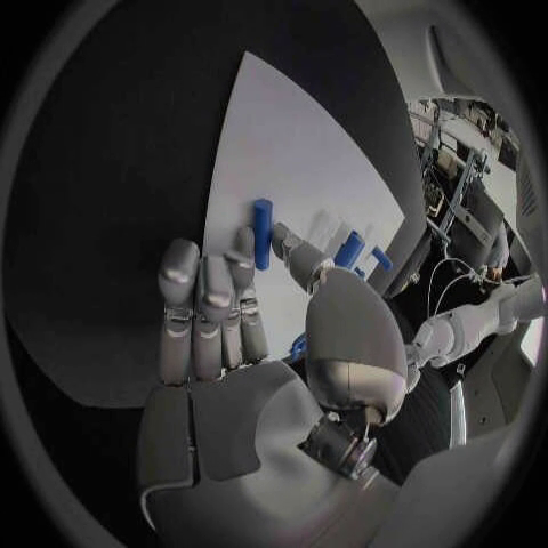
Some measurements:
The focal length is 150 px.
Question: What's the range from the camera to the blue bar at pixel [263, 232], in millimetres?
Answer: 121

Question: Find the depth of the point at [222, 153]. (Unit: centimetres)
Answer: 8.3

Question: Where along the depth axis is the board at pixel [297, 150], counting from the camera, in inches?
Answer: 4.0

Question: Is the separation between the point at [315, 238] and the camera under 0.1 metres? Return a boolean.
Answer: False

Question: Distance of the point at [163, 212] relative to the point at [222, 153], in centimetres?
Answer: 5.3

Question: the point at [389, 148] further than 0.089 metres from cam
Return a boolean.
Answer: True

